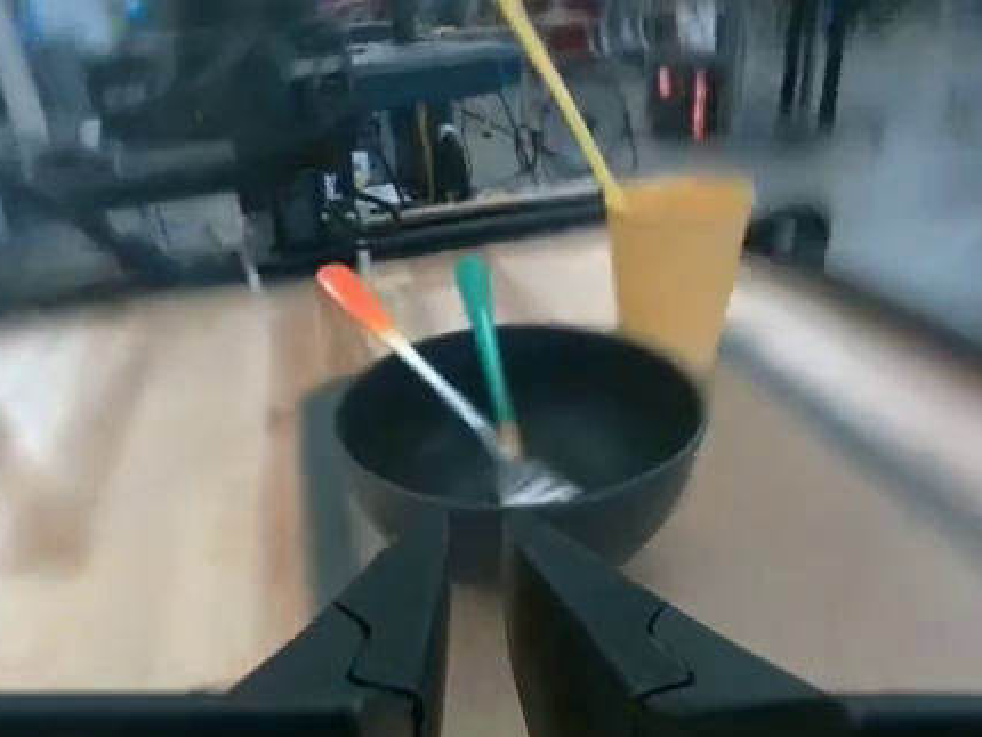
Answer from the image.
Question: Is the yellow cup at pixel (x=681, y=217) beyond where the jaws end up after a 10 cm advance along their pointing direction? Write 1 for yes and 0 for no.
Answer: 1

Question: how far left or right do the fingers have to go to be in line with the yellow cup at pixel (x=681, y=217)
(Unit: cm)
Answer: Right: 13.2 cm

Question: Is the long yellow utensil at pixel (x=528, y=35) still farther away than 49 cm along the line the tool tip is pointing? Write 1 for yes and 0 for no.
Answer: 0

Question: Do we move right or left to line up with the long yellow utensil at pixel (x=528, y=35)?
Answer: Right

Question: How big is the gap between the gripper tips and the green-handled utensil at pixel (x=473, y=274) in cm?
Answer: Roughly 26.9 cm

Question: Per the end effector's camera, does it need to go up or down to point at the long yellow utensil at pixel (x=528, y=35)?
Answer: Up

